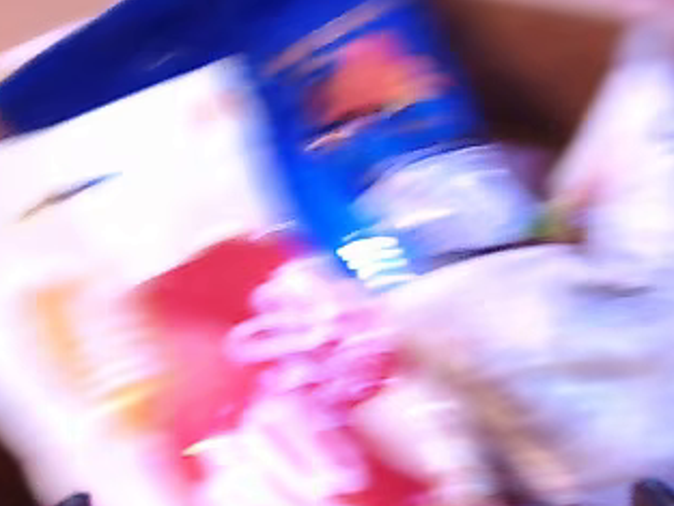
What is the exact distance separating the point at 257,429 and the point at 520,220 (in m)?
0.090

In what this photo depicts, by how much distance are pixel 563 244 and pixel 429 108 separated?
0.162ft

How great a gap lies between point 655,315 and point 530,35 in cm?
9.1

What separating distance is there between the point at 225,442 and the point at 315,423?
0.018 m

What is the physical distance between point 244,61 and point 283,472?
0.353 ft

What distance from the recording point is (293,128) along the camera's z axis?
24.8 centimetres

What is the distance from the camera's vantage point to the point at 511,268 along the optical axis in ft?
0.702

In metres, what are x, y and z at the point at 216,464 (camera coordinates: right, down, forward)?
(-0.022, 0.039, 0.179)

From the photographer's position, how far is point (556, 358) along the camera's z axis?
20.9 centimetres

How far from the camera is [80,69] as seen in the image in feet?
0.746

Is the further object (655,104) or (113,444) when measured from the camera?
(655,104)

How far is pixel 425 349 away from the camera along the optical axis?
0.703 feet

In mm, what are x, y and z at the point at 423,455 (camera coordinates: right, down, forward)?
(18, 42, 198)

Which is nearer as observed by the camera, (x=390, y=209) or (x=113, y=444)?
(x=113, y=444)

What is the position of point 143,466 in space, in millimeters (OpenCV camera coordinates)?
(-36, 39, 178)

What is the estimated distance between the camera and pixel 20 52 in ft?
0.864

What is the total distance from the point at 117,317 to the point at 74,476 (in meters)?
0.031

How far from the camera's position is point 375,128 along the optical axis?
247 mm

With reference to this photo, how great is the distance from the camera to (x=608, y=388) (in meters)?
0.213

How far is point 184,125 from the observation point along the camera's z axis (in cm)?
21.7

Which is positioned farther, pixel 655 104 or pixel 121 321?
pixel 655 104
